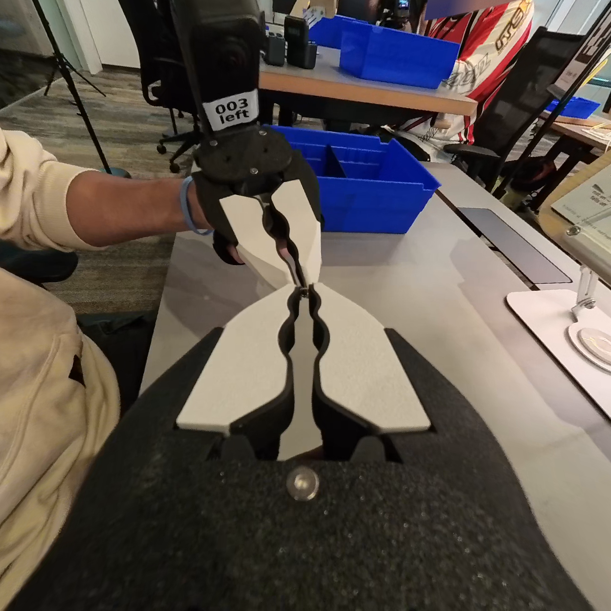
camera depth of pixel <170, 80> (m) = 1.67
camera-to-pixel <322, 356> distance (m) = 0.08
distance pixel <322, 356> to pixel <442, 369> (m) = 0.29
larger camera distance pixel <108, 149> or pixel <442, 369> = pixel <108, 149>
